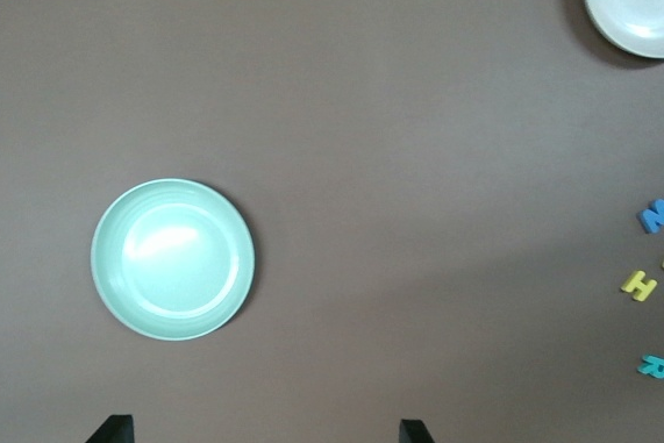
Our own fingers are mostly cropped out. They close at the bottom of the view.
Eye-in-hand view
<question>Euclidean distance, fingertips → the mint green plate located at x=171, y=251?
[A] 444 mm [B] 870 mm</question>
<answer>A</answer>
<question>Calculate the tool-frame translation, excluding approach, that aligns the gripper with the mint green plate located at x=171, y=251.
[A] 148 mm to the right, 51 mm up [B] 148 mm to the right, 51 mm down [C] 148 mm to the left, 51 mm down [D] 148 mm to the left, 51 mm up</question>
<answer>D</answer>
